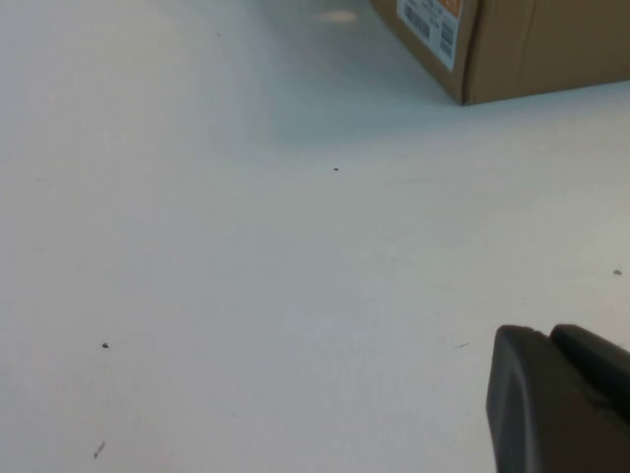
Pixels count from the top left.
Prompt: Of the two, the point at (x=293, y=425) and the point at (x=18, y=95), which is closest to the camera? Answer in a sentence.
Response: It looks like the point at (x=293, y=425) is nearer.

Prompt: Of the two, the point at (x=281, y=408) and the point at (x=422, y=25), which is closest to the camera? Answer in a sentence.
Response: It looks like the point at (x=281, y=408) is nearer.

Prompt: Of the two, the point at (x=392, y=156) and the printed sticker at pixel (x=428, y=20), which is closest to the camera? Answer in a sentence.
Response: It looks like the point at (x=392, y=156) is nearer.

